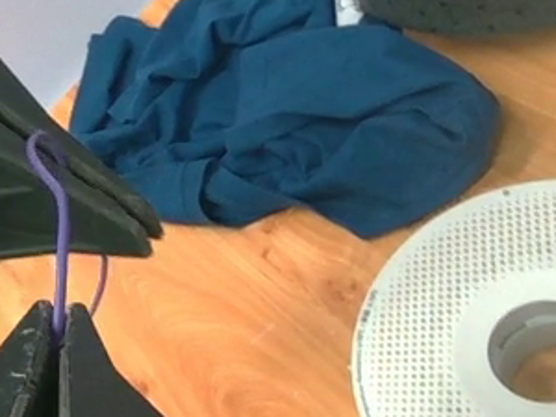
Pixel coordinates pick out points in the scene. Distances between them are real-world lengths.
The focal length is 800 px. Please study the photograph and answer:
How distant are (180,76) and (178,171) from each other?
0.341 feet

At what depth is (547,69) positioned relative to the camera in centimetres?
60.7

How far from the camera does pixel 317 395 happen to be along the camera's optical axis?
21.72 inches

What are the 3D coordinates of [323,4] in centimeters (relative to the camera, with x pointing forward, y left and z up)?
(67.4, -3.3, 16.6)

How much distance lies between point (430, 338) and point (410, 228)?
13.2 centimetres

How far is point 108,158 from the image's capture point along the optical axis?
0.734m

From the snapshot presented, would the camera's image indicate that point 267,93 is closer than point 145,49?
Yes

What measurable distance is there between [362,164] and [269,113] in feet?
0.280

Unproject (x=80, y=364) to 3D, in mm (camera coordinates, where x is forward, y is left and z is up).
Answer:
(105, 26, -21)

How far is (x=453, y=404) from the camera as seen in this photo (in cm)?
44.7

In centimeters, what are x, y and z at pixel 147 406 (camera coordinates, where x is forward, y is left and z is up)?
(9.3, 1.5, -2.3)

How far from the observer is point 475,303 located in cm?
47.0

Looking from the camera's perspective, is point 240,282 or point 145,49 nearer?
point 240,282

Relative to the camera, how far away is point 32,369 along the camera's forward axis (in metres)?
0.101

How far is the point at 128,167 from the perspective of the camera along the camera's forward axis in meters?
0.704

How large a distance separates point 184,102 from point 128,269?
0.516 feet

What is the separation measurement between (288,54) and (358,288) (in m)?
0.200

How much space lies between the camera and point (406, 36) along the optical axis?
25.48 inches

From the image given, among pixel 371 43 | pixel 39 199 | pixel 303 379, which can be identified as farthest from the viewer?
pixel 371 43

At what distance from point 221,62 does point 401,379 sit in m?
0.360

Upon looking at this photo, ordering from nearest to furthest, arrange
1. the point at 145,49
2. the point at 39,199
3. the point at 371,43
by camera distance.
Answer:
the point at 39,199 < the point at 371,43 < the point at 145,49

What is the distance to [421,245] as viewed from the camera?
0.500 m

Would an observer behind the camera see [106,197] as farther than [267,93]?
No
